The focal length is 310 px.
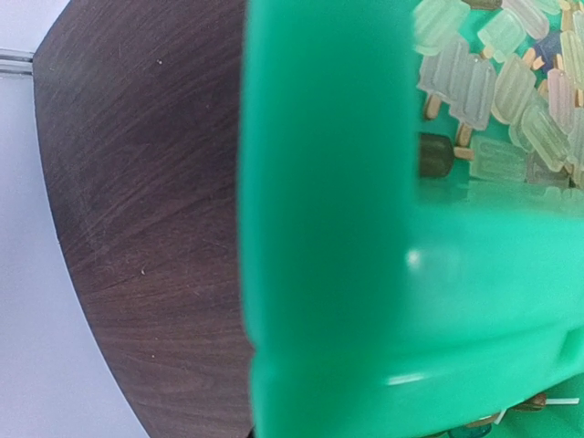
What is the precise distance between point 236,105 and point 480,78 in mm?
131

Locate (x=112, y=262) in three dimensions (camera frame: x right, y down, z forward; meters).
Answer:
(-0.170, 0.031, 0.243)

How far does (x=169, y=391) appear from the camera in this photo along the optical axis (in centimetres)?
25.3

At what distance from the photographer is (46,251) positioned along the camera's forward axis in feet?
0.942

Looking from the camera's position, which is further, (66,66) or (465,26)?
(66,66)

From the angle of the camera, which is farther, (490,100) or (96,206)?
(96,206)

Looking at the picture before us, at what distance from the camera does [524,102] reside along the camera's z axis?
0.288 feet

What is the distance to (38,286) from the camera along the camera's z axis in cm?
27.0

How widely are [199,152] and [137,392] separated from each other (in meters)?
0.281

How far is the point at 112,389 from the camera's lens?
0.976 feet

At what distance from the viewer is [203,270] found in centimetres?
20.2

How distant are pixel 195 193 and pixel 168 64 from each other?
0.097 m

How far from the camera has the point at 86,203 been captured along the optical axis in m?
0.246

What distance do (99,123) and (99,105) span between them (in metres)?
0.017

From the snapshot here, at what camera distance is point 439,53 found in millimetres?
88

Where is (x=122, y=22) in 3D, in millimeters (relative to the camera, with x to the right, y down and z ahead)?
(-151, -176, 193)

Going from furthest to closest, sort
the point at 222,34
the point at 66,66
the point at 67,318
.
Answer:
the point at 67,318, the point at 66,66, the point at 222,34

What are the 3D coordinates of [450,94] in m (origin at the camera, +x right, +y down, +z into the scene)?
(0.053, -0.047, 0.092)

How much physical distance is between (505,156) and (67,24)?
41.9 centimetres

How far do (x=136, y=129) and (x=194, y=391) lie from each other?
22.4 centimetres

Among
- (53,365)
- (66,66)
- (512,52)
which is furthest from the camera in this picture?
(53,365)

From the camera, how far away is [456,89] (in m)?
0.091

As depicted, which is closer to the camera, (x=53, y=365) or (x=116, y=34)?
(x=116, y=34)
